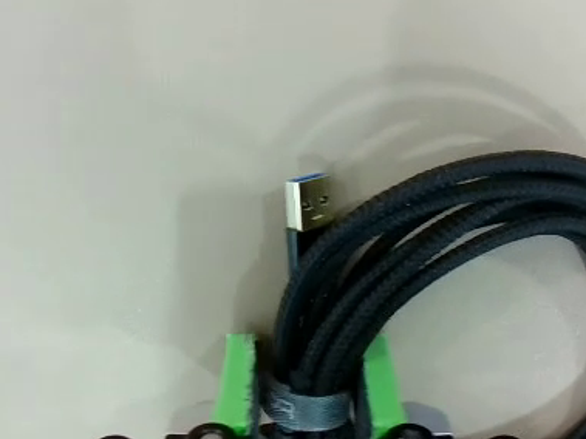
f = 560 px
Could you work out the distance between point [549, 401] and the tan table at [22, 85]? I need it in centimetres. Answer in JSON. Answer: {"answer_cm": 18.7}
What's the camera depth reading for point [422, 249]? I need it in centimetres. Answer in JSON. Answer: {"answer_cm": 13.3}
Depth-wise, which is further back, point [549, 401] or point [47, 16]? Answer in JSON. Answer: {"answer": "point [549, 401]"}
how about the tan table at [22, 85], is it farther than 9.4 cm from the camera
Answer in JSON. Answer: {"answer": true}
